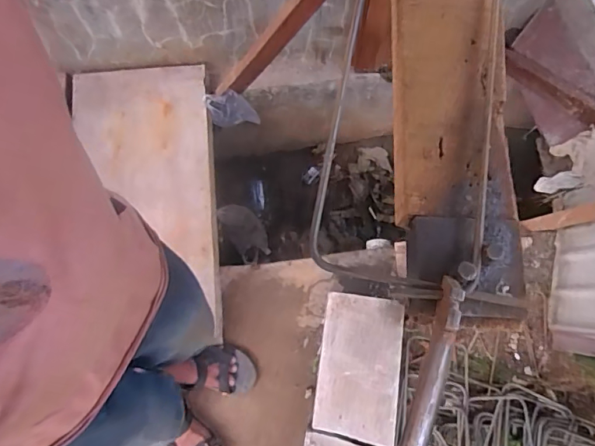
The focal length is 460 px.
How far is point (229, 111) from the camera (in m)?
1.42
